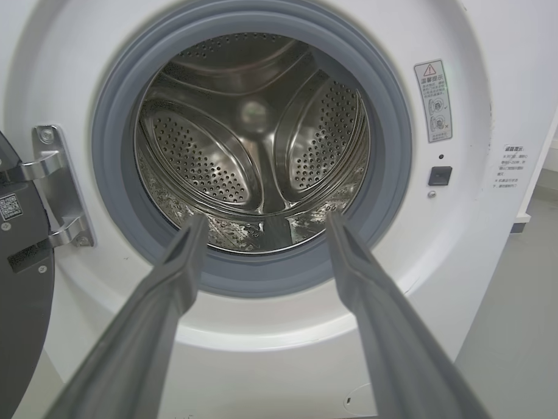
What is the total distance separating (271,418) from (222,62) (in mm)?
677

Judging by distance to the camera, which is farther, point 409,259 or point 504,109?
point 409,259

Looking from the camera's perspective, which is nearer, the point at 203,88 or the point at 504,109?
the point at 504,109

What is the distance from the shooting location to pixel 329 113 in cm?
67.9

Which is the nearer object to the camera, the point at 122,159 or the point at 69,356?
the point at 122,159

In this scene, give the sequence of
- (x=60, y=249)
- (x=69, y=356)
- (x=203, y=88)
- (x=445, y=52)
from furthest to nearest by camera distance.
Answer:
(x=203, y=88) > (x=69, y=356) > (x=60, y=249) > (x=445, y=52)

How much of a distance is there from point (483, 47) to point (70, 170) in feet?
1.35

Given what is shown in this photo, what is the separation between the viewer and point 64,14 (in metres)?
0.24

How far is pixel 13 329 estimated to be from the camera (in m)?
0.28

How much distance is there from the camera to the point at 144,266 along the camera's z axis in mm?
370

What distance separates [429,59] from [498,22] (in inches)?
2.31

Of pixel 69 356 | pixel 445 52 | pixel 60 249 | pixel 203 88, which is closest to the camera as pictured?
pixel 445 52

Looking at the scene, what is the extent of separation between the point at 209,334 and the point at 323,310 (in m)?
0.16

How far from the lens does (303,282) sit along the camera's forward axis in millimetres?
391

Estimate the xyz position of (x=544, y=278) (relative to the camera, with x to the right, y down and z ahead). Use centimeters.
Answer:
(79.1, 20.5, 87.8)

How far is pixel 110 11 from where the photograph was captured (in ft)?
0.80

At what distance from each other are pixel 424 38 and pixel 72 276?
456 mm

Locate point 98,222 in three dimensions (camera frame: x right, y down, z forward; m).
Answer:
(-0.208, 0.015, 0.339)

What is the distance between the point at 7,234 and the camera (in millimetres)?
256

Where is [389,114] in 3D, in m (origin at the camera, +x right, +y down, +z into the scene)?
(0.110, -0.094, 0.296)

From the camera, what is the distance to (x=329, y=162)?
728mm

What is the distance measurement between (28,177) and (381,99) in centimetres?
34.2

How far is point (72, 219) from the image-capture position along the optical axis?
327mm
